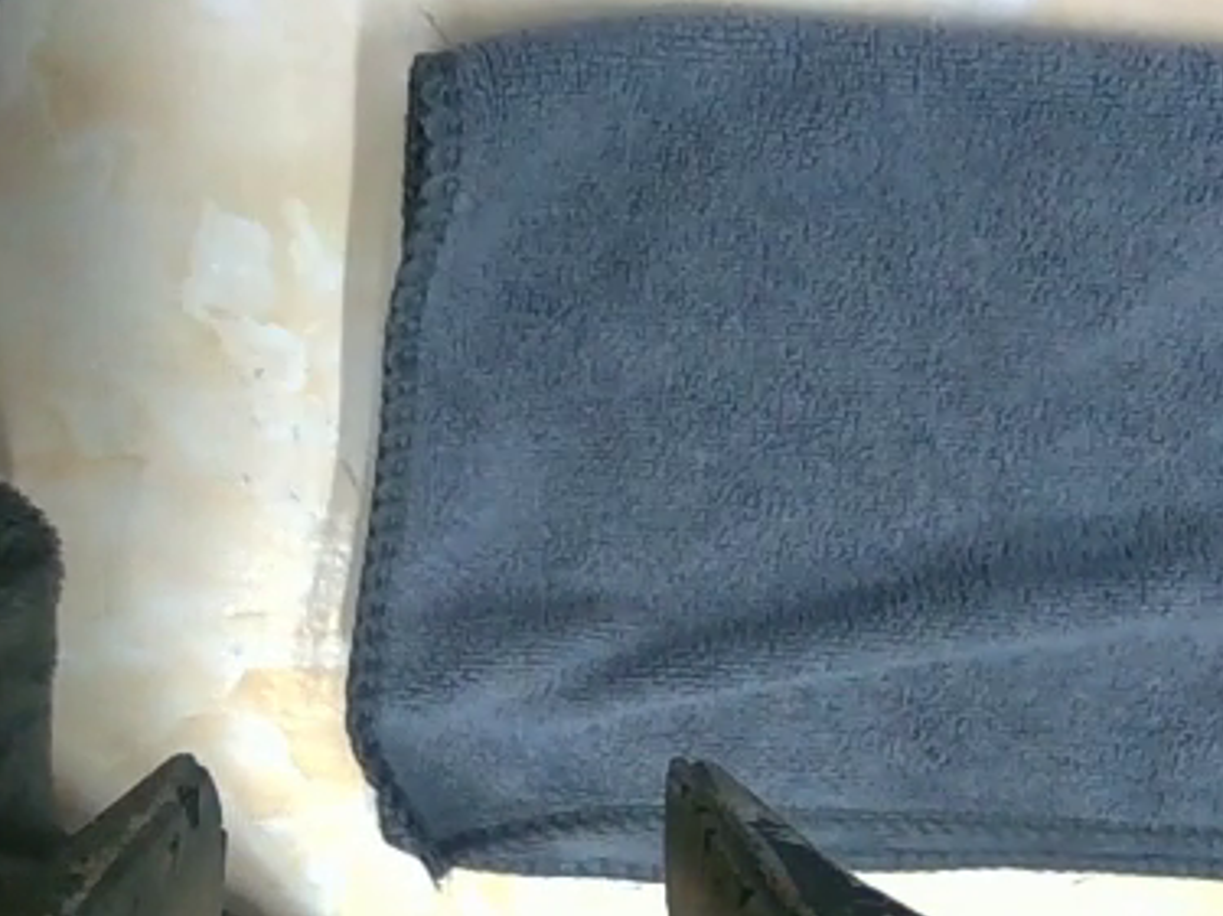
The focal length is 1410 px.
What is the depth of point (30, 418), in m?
0.224
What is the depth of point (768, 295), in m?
0.225
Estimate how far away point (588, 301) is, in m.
0.223
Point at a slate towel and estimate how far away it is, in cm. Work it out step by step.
Pixel: (1094, 438)
Endpoints: (1074, 865), (1092, 40)
Apparent span = sqrt((1092 - 1074)**2 + (865 - 40)**2) = 825 px
Actual span ~ 14.9 cm
Distance = focal length * actual span / apparent span = 1410 * 14.9 / 825 = 25.5 cm
